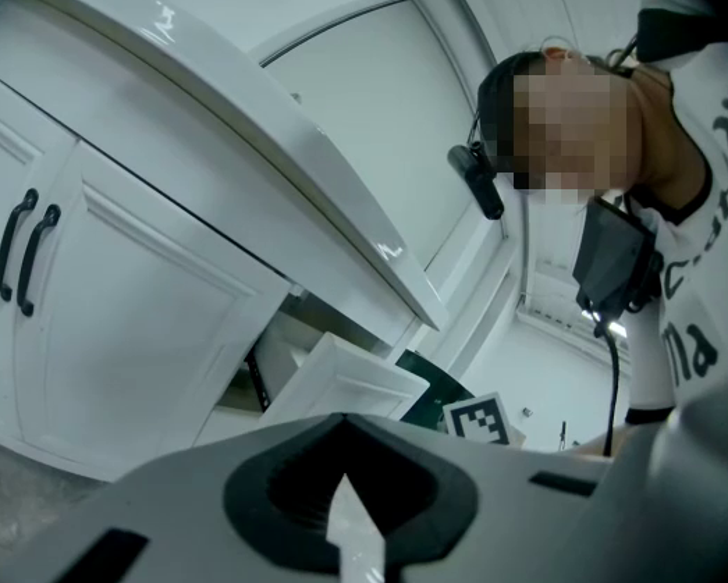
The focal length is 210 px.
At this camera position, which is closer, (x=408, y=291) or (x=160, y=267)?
(x=160, y=267)

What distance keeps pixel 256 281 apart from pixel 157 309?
0.384ft

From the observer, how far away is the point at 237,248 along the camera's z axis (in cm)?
20.5

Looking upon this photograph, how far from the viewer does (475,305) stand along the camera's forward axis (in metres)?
2.210

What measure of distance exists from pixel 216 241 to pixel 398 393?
32.0 centimetres

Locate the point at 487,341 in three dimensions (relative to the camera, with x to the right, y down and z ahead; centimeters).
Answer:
(177.7, 68.2, 275.4)

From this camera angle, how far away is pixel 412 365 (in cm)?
85.2

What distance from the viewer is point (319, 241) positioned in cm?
26.7

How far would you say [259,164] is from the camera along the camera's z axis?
0.191m

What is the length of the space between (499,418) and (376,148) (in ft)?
3.897

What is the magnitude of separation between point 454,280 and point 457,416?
1.480 metres

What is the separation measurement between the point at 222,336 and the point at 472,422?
0.305 m

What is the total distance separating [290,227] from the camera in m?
0.237

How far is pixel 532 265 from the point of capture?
8.416 feet

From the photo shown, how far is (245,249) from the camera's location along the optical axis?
21.6cm

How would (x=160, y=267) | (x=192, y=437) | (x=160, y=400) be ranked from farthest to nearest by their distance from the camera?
(x=192, y=437) → (x=160, y=400) → (x=160, y=267)

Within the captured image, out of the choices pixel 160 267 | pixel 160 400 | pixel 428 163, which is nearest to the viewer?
pixel 160 267

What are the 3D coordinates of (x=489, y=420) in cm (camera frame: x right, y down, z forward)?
(13.5, 13.2, 18.3)

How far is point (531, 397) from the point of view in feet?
9.457

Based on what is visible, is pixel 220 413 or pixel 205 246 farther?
pixel 220 413

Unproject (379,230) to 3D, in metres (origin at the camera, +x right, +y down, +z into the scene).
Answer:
(0.020, -0.080, 0.272)

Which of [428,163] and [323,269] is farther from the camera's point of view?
[428,163]

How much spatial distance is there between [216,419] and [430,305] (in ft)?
1.461
